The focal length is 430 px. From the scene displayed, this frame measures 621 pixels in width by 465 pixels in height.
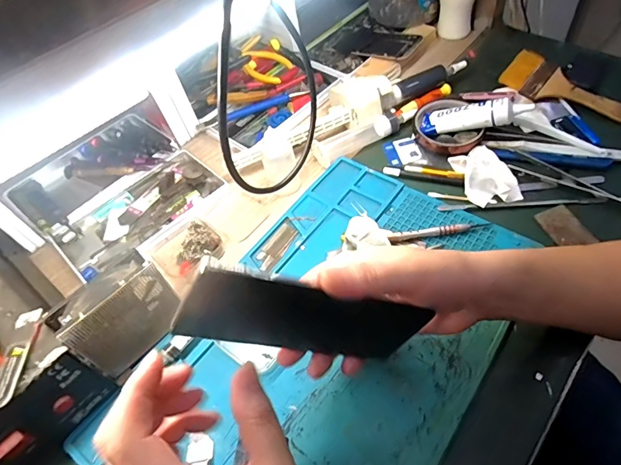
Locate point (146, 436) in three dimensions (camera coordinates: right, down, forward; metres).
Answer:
(-0.075, 0.094, 0.205)

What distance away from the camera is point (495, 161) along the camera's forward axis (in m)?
0.456

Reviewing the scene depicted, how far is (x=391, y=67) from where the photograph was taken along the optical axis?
58.0 centimetres

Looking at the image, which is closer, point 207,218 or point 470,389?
point 470,389

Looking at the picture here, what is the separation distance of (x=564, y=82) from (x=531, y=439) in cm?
42.4

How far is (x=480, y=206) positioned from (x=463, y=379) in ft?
0.610

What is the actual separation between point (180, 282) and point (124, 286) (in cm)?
10.1

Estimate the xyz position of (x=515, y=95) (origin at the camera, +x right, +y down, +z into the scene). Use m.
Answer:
(0.260, -0.174, 0.518)

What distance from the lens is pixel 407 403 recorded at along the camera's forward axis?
0.329 metres

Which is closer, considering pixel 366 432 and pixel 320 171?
pixel 366 432

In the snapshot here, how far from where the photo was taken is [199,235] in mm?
453

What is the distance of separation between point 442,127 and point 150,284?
1.163ft

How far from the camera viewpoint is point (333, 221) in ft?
1.474

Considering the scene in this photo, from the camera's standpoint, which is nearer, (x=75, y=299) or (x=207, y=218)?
(x=75, y=299)

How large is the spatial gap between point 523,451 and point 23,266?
500 mm

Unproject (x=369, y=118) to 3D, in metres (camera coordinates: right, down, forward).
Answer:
(0.071, -0.136, 0.504)

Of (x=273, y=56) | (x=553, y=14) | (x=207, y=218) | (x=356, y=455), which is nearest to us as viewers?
(x=356, y=455)

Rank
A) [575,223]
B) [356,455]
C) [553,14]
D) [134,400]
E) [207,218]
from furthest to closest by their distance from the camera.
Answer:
1. [553,14]
2. [207,218]
3. [575,223]
4. [356,455]
5. [134,400]

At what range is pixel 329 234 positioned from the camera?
1.446 ft

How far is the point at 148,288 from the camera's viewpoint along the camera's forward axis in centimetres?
36.0

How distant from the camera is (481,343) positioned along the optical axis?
13.67 inches

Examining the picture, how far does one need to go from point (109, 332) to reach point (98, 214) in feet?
0.681

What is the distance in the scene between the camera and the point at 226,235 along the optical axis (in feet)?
1.511
